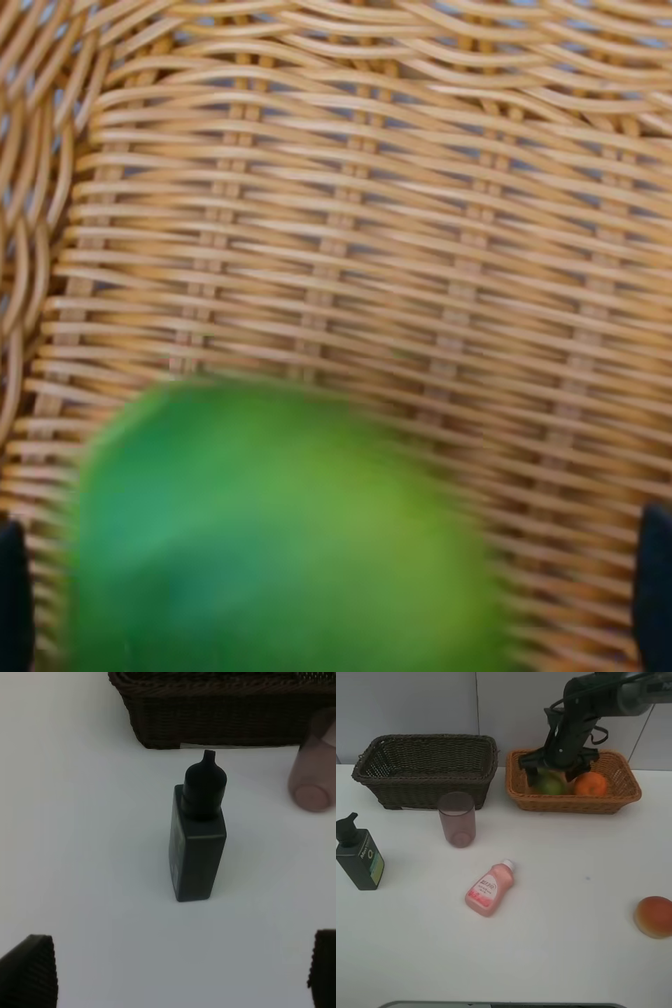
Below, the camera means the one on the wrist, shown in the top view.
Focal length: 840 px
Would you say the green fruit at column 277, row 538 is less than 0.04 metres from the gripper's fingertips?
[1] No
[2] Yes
[2]
